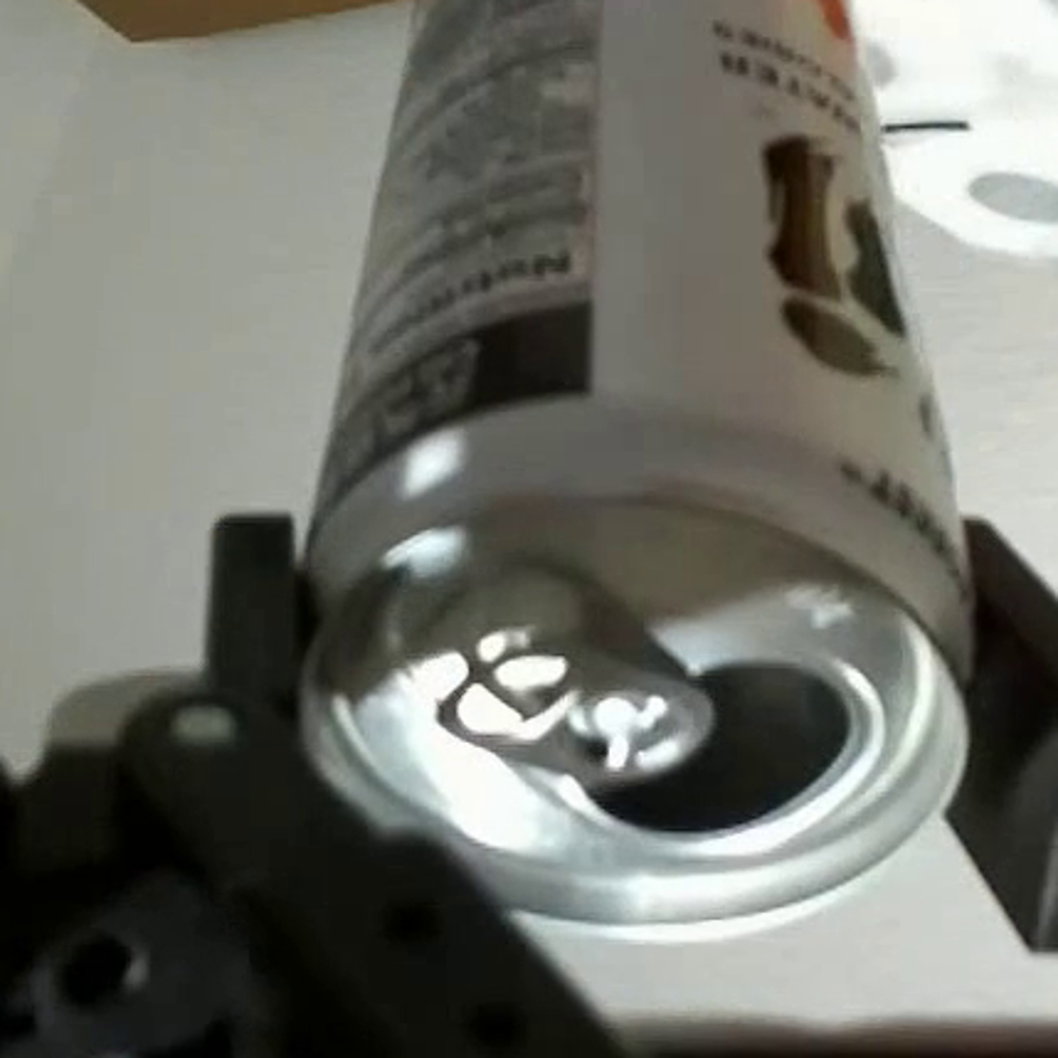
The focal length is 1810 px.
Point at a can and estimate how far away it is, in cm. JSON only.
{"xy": [617, 144], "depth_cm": 17.2}
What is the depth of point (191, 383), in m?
1.226
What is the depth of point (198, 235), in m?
1.273
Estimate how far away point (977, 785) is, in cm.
14.7
